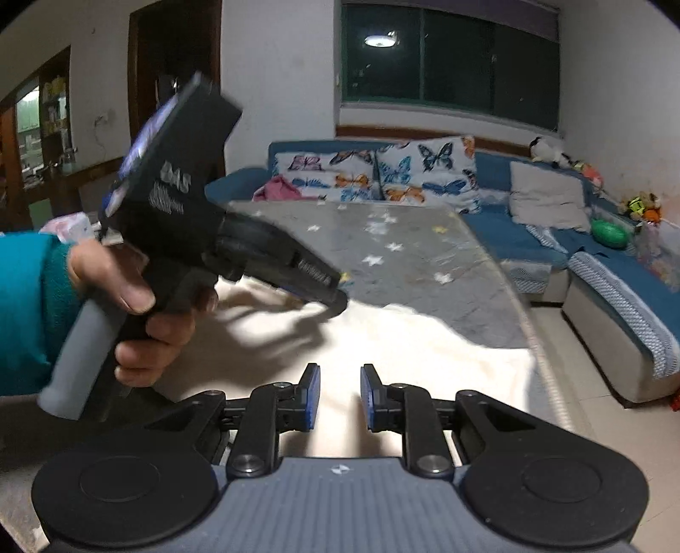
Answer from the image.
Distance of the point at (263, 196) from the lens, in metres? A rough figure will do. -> That's 1.67 m.
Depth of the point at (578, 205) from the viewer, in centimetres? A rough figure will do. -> Maybe 164 cm.
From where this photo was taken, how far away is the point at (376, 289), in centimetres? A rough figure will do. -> Close to 34 cm.
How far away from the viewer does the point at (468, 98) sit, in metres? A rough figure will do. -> Roughly 2.27 m from the viewpoint.
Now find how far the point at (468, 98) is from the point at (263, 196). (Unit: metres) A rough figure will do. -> My estimate is 2.09 m.
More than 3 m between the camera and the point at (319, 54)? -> No.
